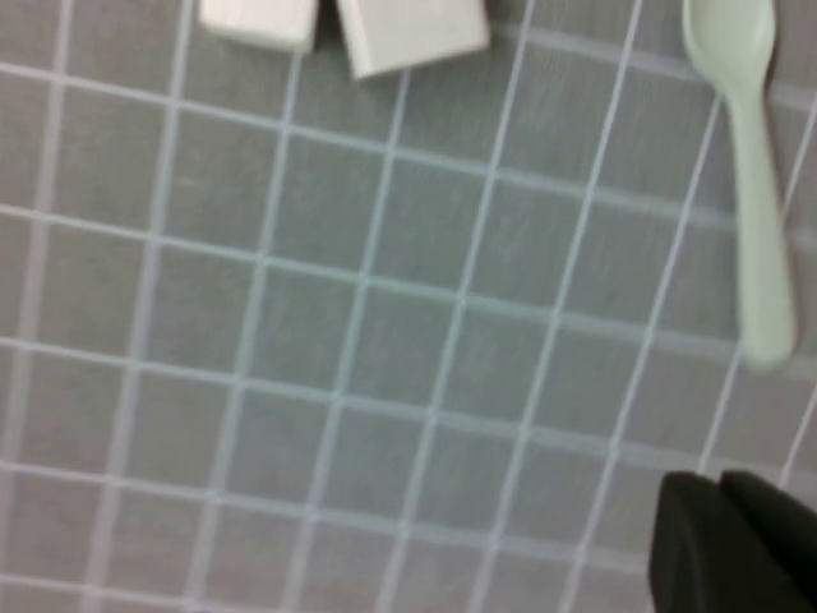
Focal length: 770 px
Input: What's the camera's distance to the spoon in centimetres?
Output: Somewhere near 28.5 cm.
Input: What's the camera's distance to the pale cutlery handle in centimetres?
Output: Somewhere near 31.2 cm.
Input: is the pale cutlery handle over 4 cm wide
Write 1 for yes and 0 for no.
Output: 0
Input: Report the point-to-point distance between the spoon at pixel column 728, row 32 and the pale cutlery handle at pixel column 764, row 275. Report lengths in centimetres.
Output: Around 9.5 cm, point to point.
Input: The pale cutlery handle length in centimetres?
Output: It's about 11.0 cm long.
